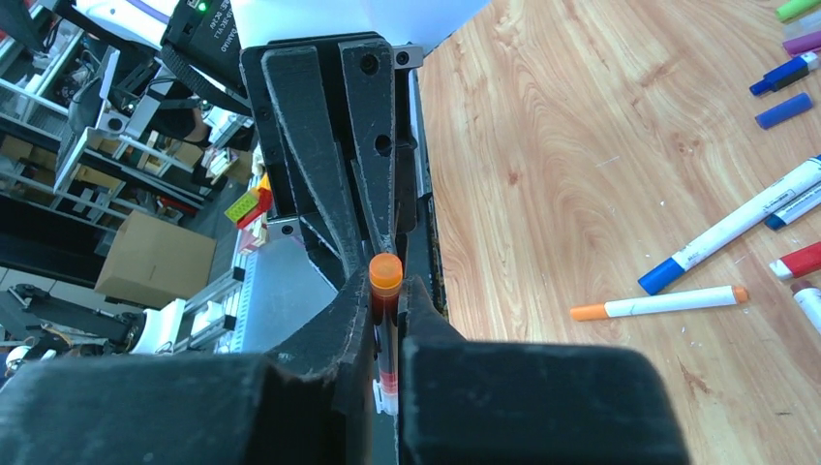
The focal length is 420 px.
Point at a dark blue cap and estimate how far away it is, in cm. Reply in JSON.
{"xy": [668, 271], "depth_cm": 31.4}
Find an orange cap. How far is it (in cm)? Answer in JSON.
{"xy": [589, 312], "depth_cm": 34.9}
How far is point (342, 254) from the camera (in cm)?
16.2
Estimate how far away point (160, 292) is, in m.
3.167
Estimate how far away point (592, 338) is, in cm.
34.7
